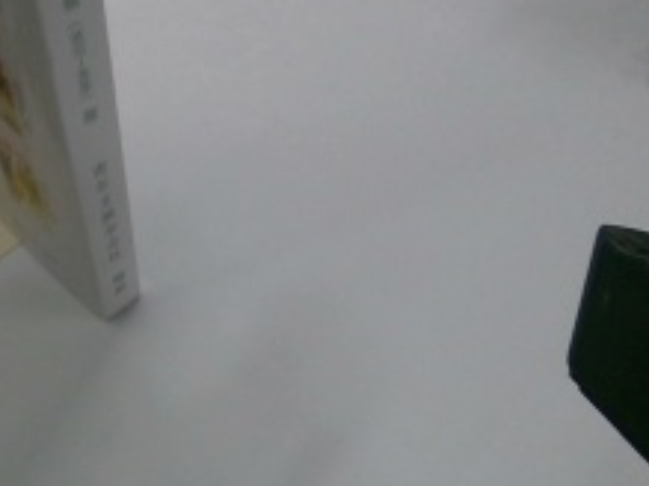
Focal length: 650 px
[request] Compute the norm of the vector from the surface at (19, 395) to the surface at (226, 407). A rough figure will do.
[reply] roughly 7 cm
[request] Tell me how far into the scene the surface at (208, 105) sits, measured from the camera. A rough figure will do.
[reply] roughly 29 cm
[request] What depth would a depth sensor at the camera report for the surface at (226, 407)? A rough figure will do.
[reply] roughly 21 cm
[request] Pick the nearer of the surface at (19, 395) and the surface at (374, 327).
[reply] the surface at (19, 395)
[request] In the actual world, the surface at (383, 247) is how far from the surface at (466, 28)? A rough figure will do.
[reply] roughly 15 cm
[request] Compute the depth of the surface at (466, 28) in camera coordinates. A rough figure will do.
[reply] roughly 35 cm
[request] Estimate the camera's range to the surface at (360, 191). A rough figure will do.
[reply] roughly 27 cm
